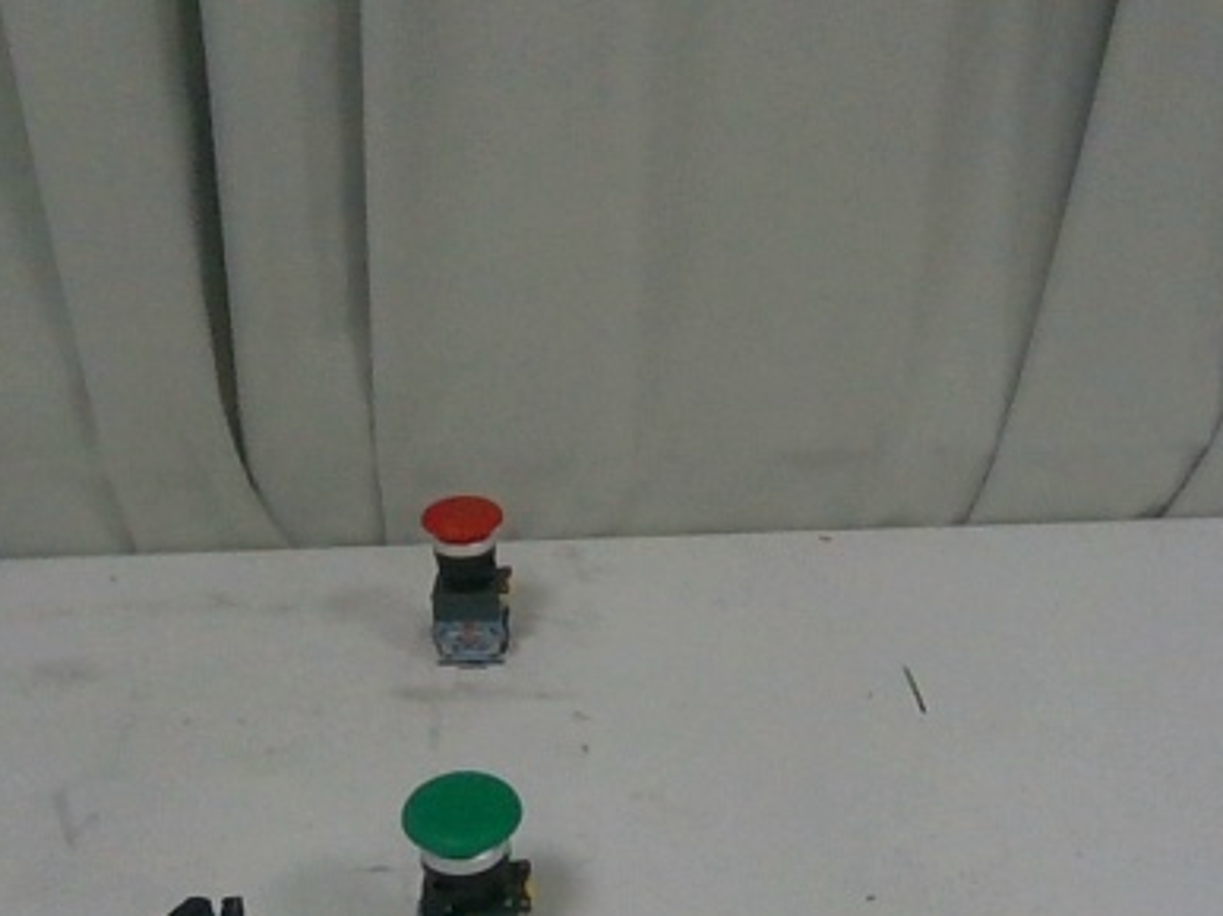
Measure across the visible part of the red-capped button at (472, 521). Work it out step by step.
True size ≈ 3.6 cm
Endpoints: (421, 521), (500, 521)
Size in pixels = 500 - 421 = 79 px
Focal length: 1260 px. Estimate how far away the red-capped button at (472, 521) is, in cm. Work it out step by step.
Distance = focal length · true size / size in pixels = 1260 · 3.6 / 79 = 57.4 cm
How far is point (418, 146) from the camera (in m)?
0.575
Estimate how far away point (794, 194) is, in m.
0.596
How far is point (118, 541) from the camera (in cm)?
70.9
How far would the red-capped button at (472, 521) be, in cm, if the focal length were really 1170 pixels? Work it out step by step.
Distance = focal length · true size / size in pixels = 1170 · 3.6 / 79 = 53.3 cm
